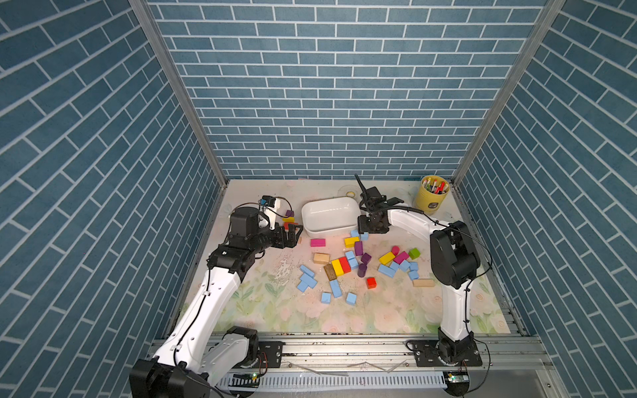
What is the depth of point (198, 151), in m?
1.063
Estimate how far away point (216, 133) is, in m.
1.058
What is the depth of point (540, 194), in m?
0.772
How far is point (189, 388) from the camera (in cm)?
37.9
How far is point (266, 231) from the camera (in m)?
0.665
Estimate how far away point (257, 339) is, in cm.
68.3
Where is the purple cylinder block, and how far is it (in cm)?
(361, 271), 91.5 cm
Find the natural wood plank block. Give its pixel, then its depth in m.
(418, 283), 0.897 m
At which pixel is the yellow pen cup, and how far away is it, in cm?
(434, 189), 106.8 cm
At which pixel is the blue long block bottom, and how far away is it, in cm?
(337, 291), 87.5 cm
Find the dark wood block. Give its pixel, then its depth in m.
(330, 271), 0.917 m
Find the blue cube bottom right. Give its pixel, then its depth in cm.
(352, 298), 83.9 cm
